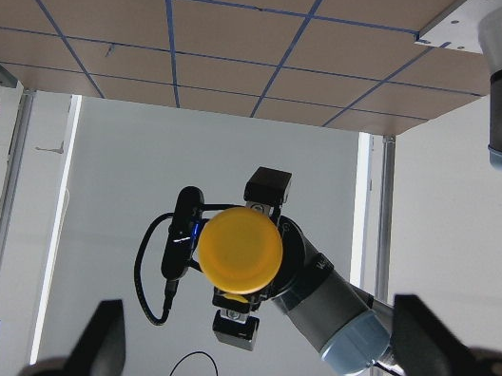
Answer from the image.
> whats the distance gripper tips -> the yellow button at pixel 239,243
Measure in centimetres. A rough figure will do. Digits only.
5
